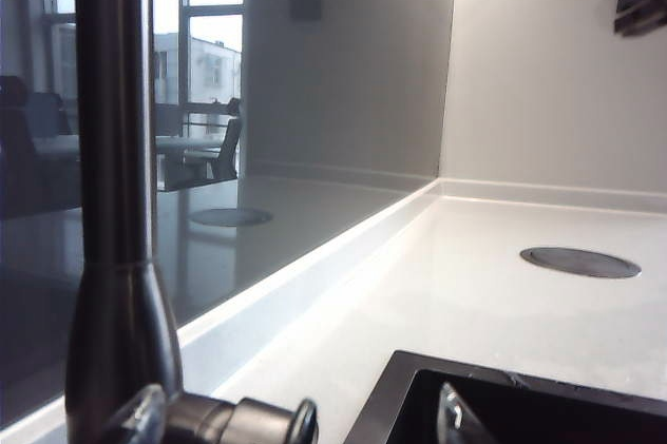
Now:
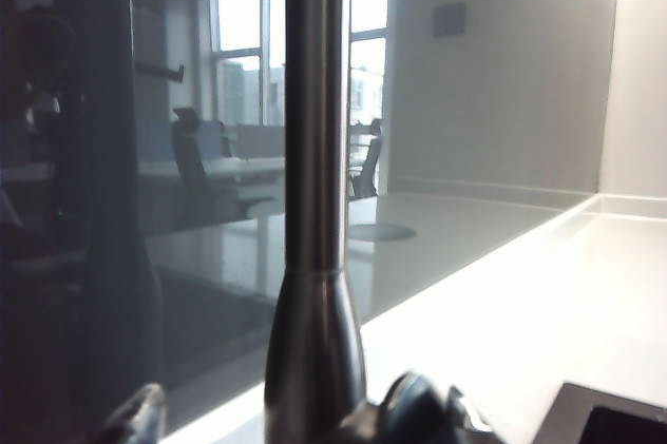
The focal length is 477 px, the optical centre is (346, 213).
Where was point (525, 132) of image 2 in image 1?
[371, 120]
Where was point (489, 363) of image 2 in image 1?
[331, 339]
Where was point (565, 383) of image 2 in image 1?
[396, 351]
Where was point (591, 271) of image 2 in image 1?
[429, 248]
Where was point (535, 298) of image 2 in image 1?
[379, 275]
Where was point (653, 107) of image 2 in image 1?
[483, 101]
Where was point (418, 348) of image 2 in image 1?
[265, 331]
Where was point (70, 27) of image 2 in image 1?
out of view
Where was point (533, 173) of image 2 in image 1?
[379, 159]
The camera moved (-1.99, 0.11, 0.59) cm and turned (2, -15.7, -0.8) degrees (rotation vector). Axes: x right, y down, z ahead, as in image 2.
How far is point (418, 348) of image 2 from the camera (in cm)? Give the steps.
Same point in image 1: (265, 331)
Lens distortion: small
Corrected for the turn = (265, 331) rotated by (-2, 15.7, 0.8) degrees = (395, 348)
Disparity in x = 395 - 418 = -23 px
Pixels from centre = 395 - 346 = 49 px
Depth = (focal length * move right - pixels from centre * move ahead) / disparity = (477 * (-1.99) - 49 * 0.59) / (-23) = (-949.23 - 28.91) / (-23) = -978.14 / (-23) = 42.5 cm
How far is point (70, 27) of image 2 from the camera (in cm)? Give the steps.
Same point in image 1: out of view, so can't triangulate
Estimated depth ≈ 18.8 cm
